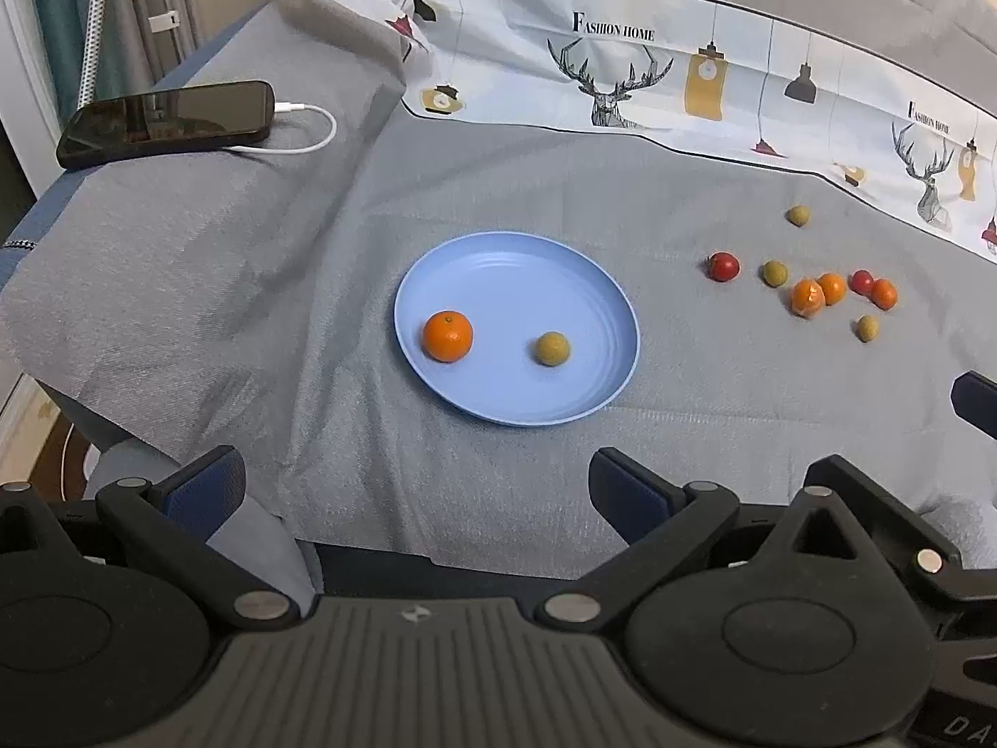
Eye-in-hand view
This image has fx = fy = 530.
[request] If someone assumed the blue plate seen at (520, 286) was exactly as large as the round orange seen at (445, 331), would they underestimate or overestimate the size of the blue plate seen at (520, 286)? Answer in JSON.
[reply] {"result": "underestimate"}
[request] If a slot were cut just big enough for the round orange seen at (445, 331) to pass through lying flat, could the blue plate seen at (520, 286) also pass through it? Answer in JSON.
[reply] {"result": "no"}
